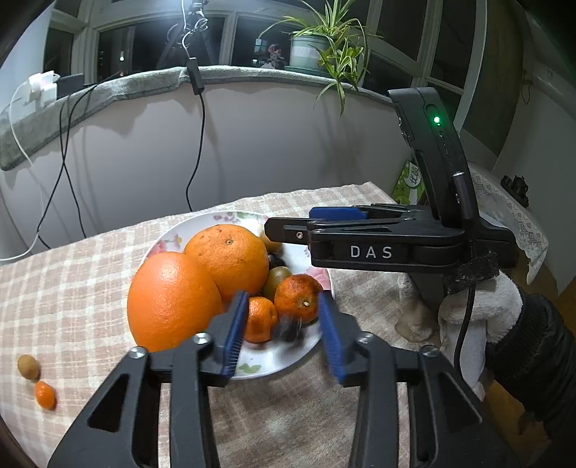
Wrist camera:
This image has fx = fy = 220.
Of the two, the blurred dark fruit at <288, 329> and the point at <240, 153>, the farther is the point at <240, 153>.
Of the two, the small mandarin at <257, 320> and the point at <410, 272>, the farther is the small mandarin at <257, 320>.
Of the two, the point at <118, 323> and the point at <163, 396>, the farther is the point at <118, 323>.
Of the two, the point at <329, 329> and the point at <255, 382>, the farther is the point at <255, 382>.
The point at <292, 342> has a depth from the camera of 15.4 cm.
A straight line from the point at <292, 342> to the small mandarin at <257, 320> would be 3.1 cm long.
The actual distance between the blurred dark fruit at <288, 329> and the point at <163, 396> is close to 11.8 cm.
